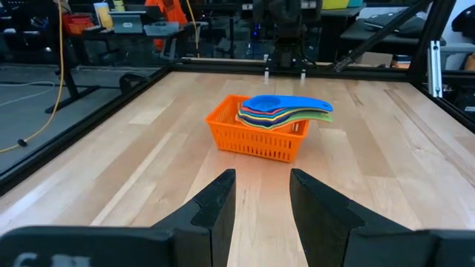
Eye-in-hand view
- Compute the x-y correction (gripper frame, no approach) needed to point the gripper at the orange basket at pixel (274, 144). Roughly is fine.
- It's 40 millimeters right and 77 millimeters down in the gripper's frame.
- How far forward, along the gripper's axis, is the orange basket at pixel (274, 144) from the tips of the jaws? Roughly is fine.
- Looks like 229 millimeters.
